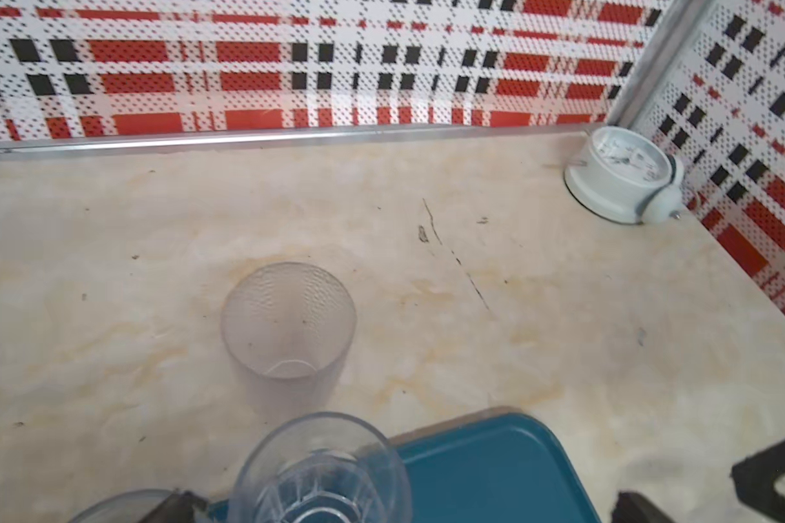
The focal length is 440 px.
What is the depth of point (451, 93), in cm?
60.4
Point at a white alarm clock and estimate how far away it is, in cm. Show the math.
Position in the image: (624, 177)
Endpoints: (581, 149), (678, 215)
Apparent span = √((678 - 581)² + (215 - 149)²) = 117 px
Physical span ≈ 12.9 cm
Distance from the camera = focal length · physical span / apparent span = 440 · 12.9 / 117 = 48.5 cm
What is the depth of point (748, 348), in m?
0.448
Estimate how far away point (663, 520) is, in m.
0.083
